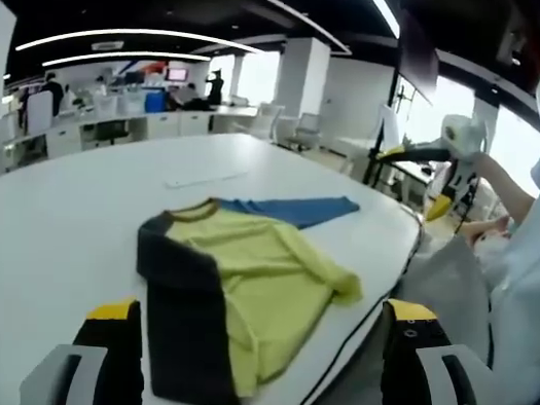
**Question:** Now find how far point (x=366, y=40) is from point (x=370, y=39). (Unit: inches) Number only.
**Answer:** 5.4

**Question:** Has point (x=165, y=266) got more than 30 inches of space between it and the camera?
**Answer:** no

**Question:** What's the distance to point (x=374, y=156) from the camera position? (Unit: inches) Number only.
**Answer:** 40.2

**Question:** How far does point (x=179, y=138) sit from point (x=165, y=266)? (Unit: inches) Number only.
**Answer:** 38.4

**Question:** Where along the depth axis is point (x=179, y=138), counting from the camera? (Unit: inches) Number only.
**Answer:** 42.9

**Question:** Point (x=366, y=40) and point (x=236, y=281): which one is nearer to the camera?
**Answer:** point (x=236, y=281)

**Question:** what is distance of point (x=370, y=39) to the camera
(Unit: inches) Number only.
**Answer:** 121.6

**Question:** what is distance of point (x=96, y=323) to the camera
(Unit: inches) Number only.
**Answer:** 2.2

